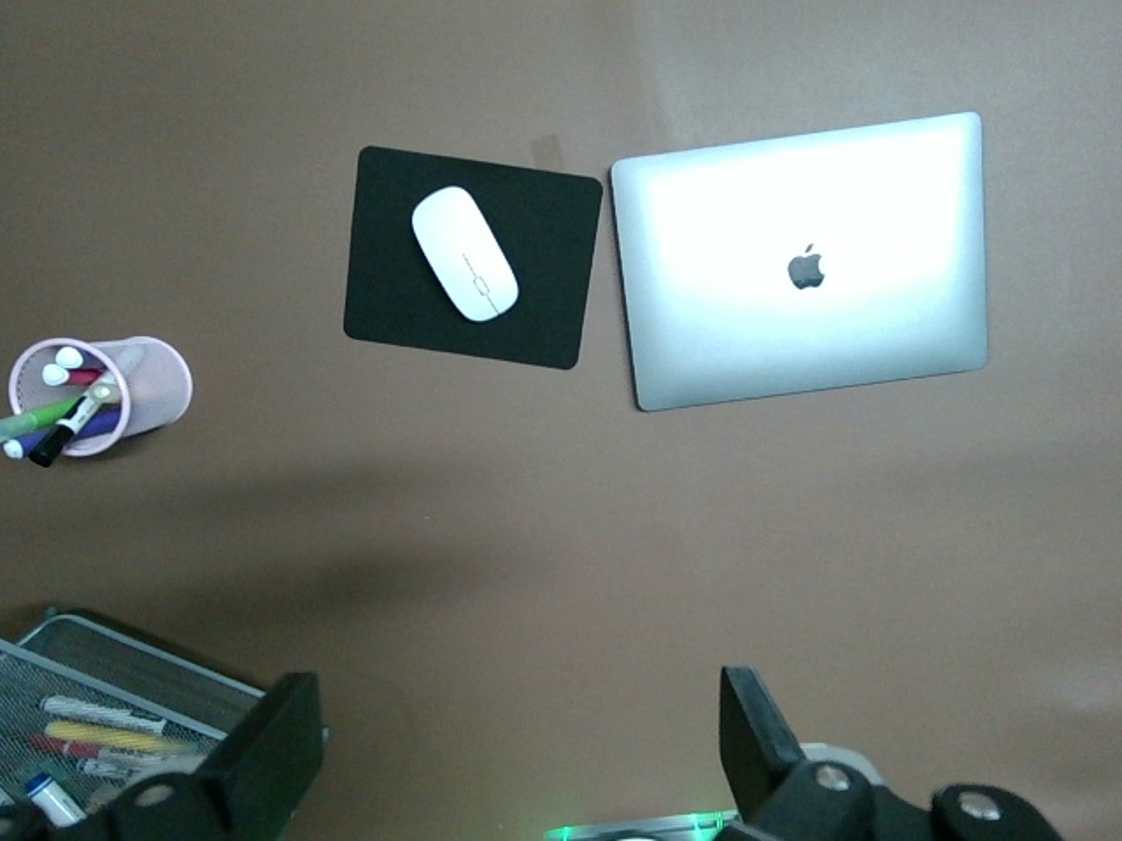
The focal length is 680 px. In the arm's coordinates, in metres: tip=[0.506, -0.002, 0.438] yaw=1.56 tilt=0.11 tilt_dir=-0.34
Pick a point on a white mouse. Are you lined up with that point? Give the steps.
White mouse: pixel (461, 249)
Going straight down, the gripper lands at: (572, 402)
Offset right in the image ≈ -0.086 m
Offset up in the image ≈ 0.131 m
Image right, in the arm's axes = (cos(yaw), sin(yaw)) = (cos(1.56), sin(1.56)) = (0.011, 1.000)
Image up, in the arm's axes = (-sin(yaw), cos(yaw)) = (-1.000, 0.011)
Move = offset right × image right + offset up × image up = -0.086 × (0.011, 1.000) + 0.131 × (-1.000, 0.011) = (-0.132, -0.085) m
New position = tip + move = (0.506, -0.002) + (-0.132, -0.085) = (0.374, -0.087) m
Distance to move = √((-0.132)² + (-0.085)²) = 0.157 m
Lined up (within 0.02 m)? 0.157 ≥ 0.02, so no
